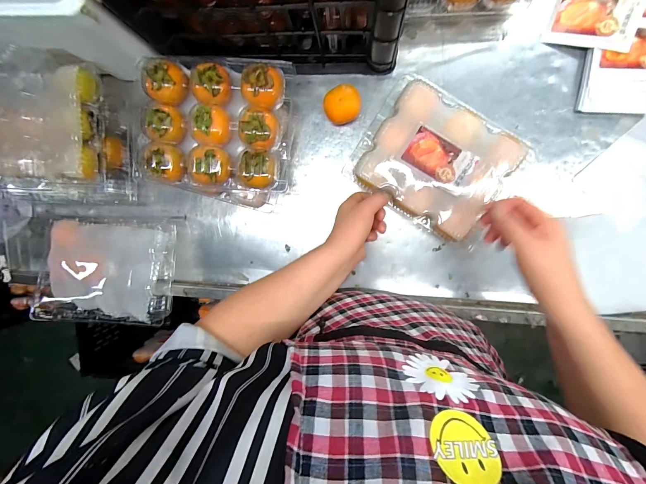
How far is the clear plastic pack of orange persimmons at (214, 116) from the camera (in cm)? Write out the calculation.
Edges: (143, 119), (287, 119)
True size ≈ 20.7 cm
Apparent size = 287 − 143 = 144 px
Focal length ≈ 300 px
Distance = focal length × true size ÷ apparent size = 300 × 20.7 ÷ 144 = 43.1 cm
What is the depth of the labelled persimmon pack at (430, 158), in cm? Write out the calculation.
Edges: (376, 116), (498, 195)
True size ≈ 21.1 cm
Apparent size = √((498 − 376)² + (195 − 116)²) = 145 px
Distance = focal length × true size ÷ apparent size = 300 × 21.1 ÷ 145 = 43.7 cm
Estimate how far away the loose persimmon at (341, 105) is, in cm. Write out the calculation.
Edges: (341, 84), (341, 126)
True size ≈ 6.3 cm
Apparent size = 126 − 84 = 42 px
Distance = focal length × true size ÷ apparent size = 300 × 6.3 ÷ 42 = 45.0 cm
